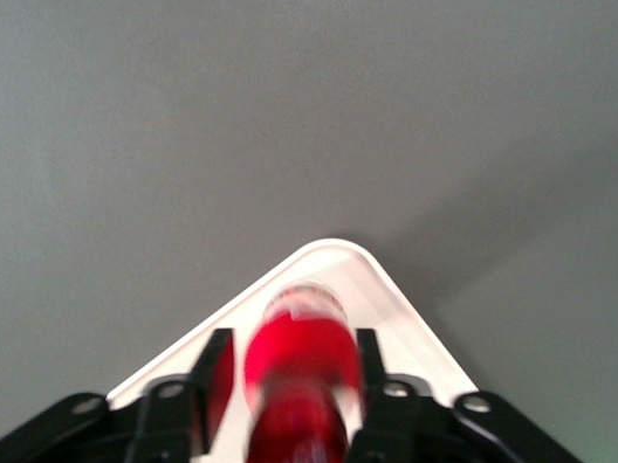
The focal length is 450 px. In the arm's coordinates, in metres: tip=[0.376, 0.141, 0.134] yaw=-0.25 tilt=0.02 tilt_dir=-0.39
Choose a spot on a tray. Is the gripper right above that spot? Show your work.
Tray: pixel (405, 319)
Going straight down, the gripper lands at: (288, 351)
Gap right in the image: about 0.067 m
Gap up in the image: about -0.043 m (as if seen from straight overhead; perspective puts the point's pixel above the landing spot)
Image right, in the arm's axes = (cos(yaw), sin(yaw)) = (cos(-0.25), sin(-0.25)) = (0.969, -0.247)
Image up, in the arm's axes = (-sin(yaw), cos(yaw)) = (0.247, 0.969)
Move = gap right * image right + gap up * image up = 0.067 * (0.969, -0.247) + (-0.043) * (0.247, 0.969) = (0.054, -0.058) m
Target = tip + move = (0.376, 0.141) + (0.054, -0.058) = (0.430, 0.083) m
Length of the move = sqrt(0.054^2 + (-0.058)^2) = 0.079 m
Lined up (within 0.02 m)? 0.079 >= 0.02, so no
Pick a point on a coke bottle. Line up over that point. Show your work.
Coke bottle: pixel (301, 366)
Going straight down, the gripper lands at: (288, 351)
Gap right in the image: about 0.005 m
Gap up in the image: about 0.008 m (as if seen from straight overhead; perspective puts the point's pixel below the landing spot)
Image right, in the arm's axes = (cos(yaw), sin(yaw)) = (cos(-0.25), sin(-0.25)) = (0.969, -0.247)
Image up, in the arm's axes = (-sin(yaw), cos(yaw)) = (0.247, 0.969)
Move = gap right * image right + gap up * image up = 0.005 * (0.969, -0.247) + 0.008 * (0.247, 0.969) = (0.007, 0.007) m
Target = tip + move = (0.376, 0.141) + (0.007, 0.007) = (0.383, 0.148) m
Length of the move = sqrt(0.007^2 + 0.007^2) = 0.010 m
Already lined up (within 0.02 m)? 0.010 < 0.02, so yes
